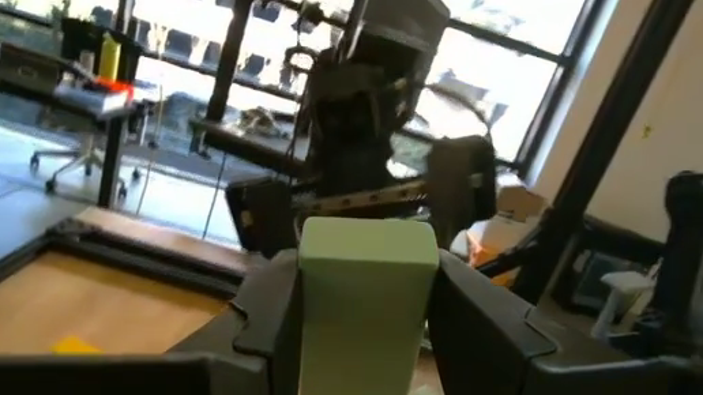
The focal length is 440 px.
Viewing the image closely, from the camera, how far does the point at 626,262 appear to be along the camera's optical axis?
10.537 ft

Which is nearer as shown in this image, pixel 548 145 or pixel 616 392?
pixel 616 392

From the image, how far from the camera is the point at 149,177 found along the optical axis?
10.052 feet

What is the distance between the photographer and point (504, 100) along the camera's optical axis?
332.9 centimetres

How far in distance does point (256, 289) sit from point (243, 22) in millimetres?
1199

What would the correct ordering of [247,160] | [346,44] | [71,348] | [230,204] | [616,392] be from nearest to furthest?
[616,392], [230,204], [346,44], [71,348], [247,160]

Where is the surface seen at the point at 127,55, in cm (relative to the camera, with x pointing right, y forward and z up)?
(-126.4, 238.5, 80.3)

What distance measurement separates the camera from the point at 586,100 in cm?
303.0

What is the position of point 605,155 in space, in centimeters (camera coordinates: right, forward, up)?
(35.1, 63.0, 5.8)

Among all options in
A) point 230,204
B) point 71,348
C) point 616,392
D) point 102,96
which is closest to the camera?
point 616,392

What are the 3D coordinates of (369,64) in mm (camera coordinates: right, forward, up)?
(14, 347, 104)

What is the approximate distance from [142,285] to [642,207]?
10.807ft

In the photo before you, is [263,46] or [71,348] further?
[263,46]

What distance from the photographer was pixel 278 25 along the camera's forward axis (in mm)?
2975

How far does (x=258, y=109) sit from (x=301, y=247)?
137.9 centimetres

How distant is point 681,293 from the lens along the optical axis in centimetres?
72.2

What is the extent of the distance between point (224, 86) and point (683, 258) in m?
1.08

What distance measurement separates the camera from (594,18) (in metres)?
3.08

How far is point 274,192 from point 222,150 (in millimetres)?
907

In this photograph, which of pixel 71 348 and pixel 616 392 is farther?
pixel 71 348

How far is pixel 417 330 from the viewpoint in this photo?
3.91 inches

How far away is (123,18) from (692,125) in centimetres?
381.9

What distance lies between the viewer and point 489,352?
0.231 ft
